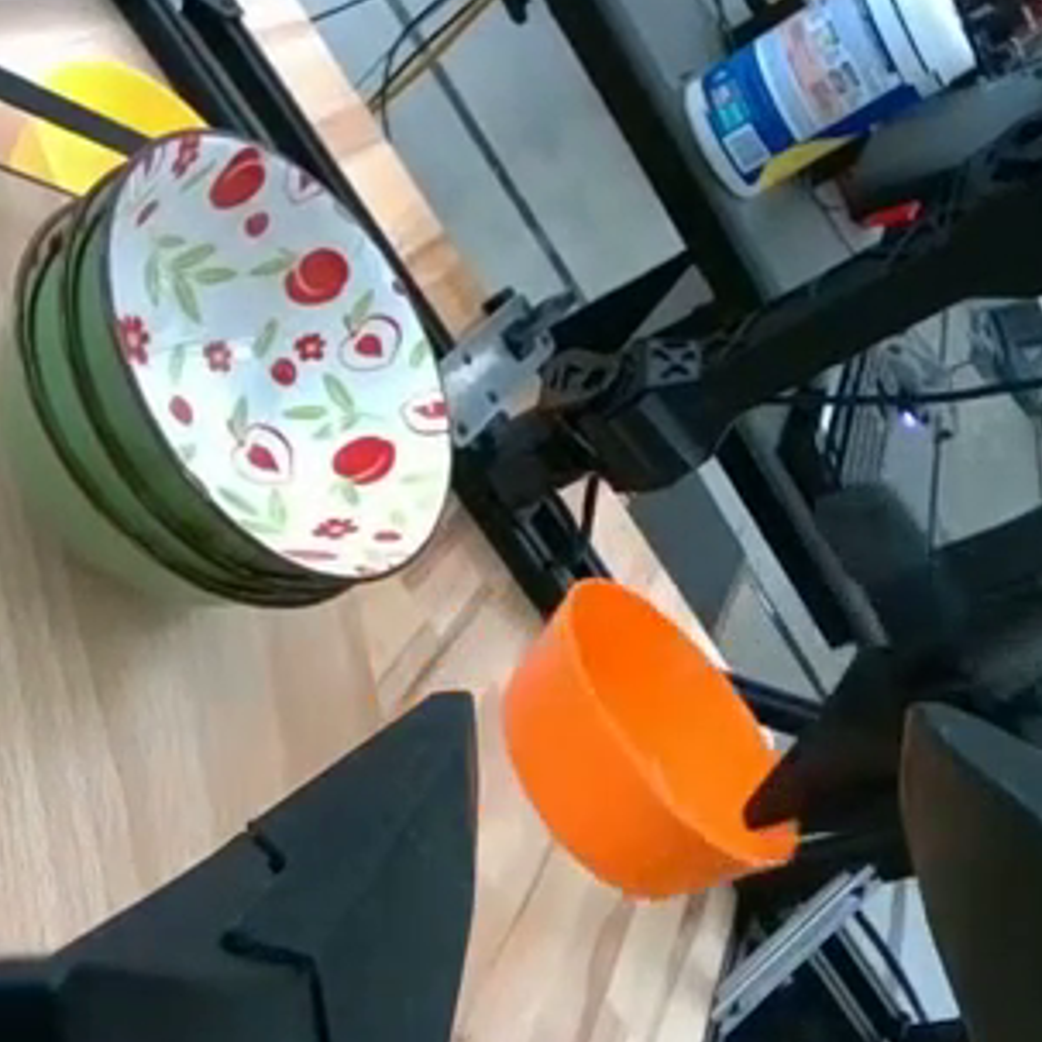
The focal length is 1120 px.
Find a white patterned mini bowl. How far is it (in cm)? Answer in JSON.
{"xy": [276, 355], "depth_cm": 32.7}
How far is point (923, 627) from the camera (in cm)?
36.7
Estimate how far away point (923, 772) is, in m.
0.10
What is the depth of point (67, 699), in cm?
29.6
